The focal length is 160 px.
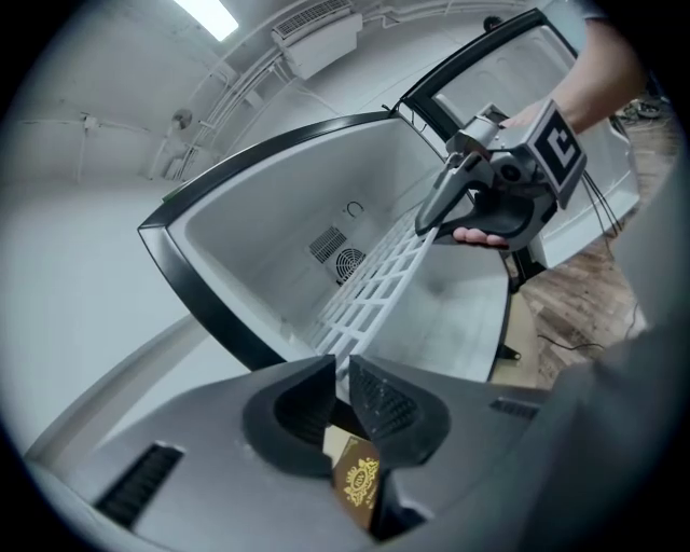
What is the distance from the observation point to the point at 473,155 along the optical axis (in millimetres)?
115

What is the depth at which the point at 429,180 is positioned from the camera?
10.83 inches

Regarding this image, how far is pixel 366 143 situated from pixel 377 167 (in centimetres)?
12.3

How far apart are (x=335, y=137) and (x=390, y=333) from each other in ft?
1.290

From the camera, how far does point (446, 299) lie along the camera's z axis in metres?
0.405

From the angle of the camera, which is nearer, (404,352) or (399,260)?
(399,260)

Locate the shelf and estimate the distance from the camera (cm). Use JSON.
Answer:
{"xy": [377, 281], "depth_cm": 16.7}

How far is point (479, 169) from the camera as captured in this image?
0.396ft

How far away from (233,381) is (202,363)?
1171 mm

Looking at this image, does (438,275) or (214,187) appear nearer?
(214,187)

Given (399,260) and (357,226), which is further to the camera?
(357,226)

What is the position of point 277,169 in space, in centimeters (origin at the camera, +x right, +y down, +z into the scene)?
(-6.1, -9.9, 12.9)

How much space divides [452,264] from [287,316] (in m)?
0.419

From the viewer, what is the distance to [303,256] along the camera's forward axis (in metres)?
0.329

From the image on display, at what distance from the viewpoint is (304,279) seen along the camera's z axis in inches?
12.64

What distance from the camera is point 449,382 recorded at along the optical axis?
0.060 metres

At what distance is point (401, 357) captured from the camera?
14.59 inches

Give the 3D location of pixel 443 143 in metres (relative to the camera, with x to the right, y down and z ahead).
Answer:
(0.175, -0.232, 0.211)
